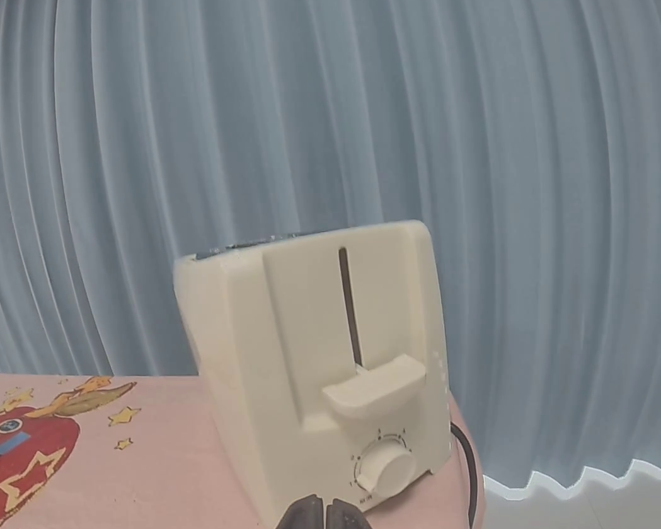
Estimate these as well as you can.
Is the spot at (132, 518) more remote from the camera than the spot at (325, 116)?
No

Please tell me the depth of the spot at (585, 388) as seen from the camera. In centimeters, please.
It's 75.8 cm away.

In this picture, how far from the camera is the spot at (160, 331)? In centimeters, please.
101.0 cm or so.

